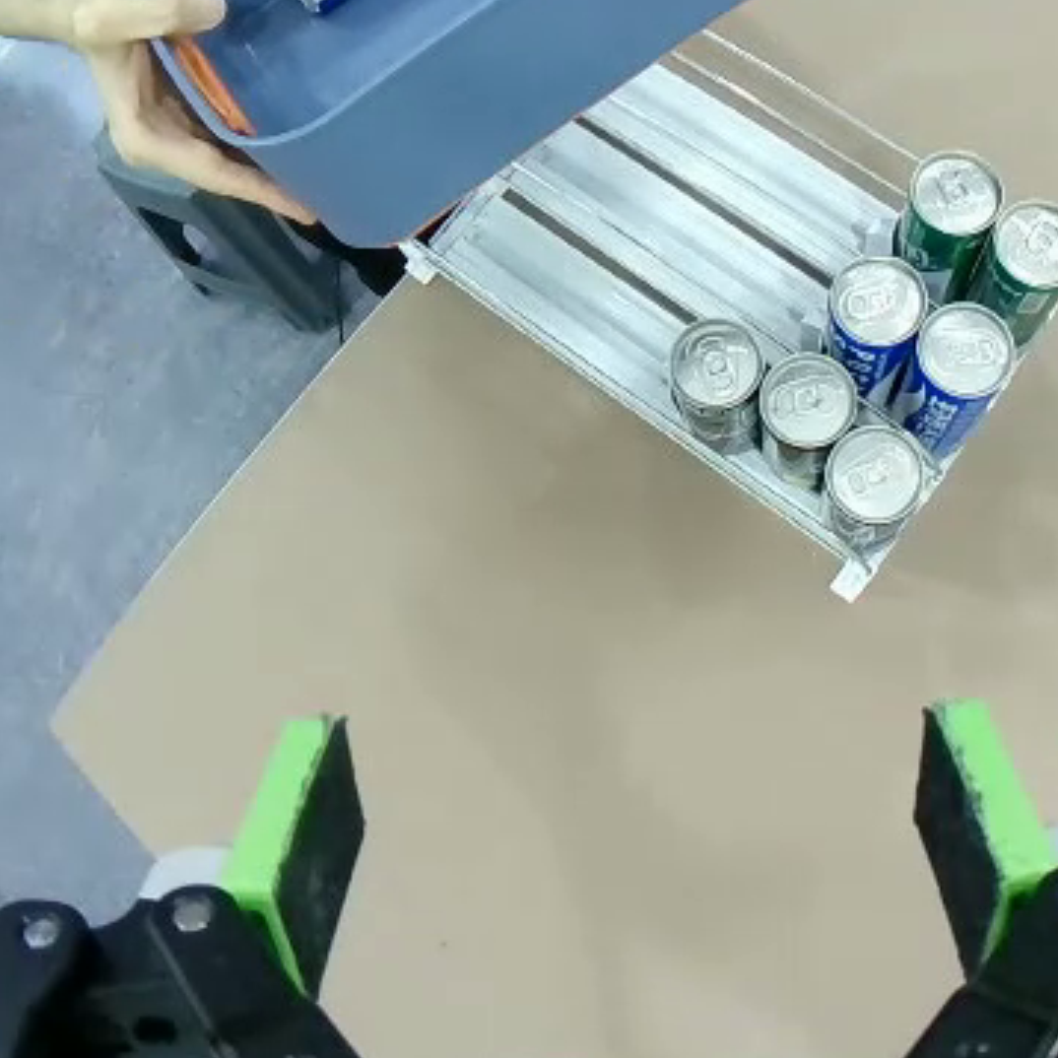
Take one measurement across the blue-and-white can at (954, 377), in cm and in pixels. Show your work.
True size ≈ 4.6 cm
Opposite edges: (916, 349), (987, 402)
Size in the image = √((987 - 916)² + (402 - 349)²) = 89 px
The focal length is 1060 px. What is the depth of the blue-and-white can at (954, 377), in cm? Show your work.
Distance from the camera = focal length × true size / size in the image = 1060 × 4.6 / 89 = 54.8 cm
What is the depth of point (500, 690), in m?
0.653
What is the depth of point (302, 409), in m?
0.720
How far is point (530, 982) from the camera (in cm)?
59.9
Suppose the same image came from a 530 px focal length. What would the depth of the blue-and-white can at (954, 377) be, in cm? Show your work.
Distance from the camera = focal length × true size / size in the image = 530 × 4.6 / 89 = 27.4 cm
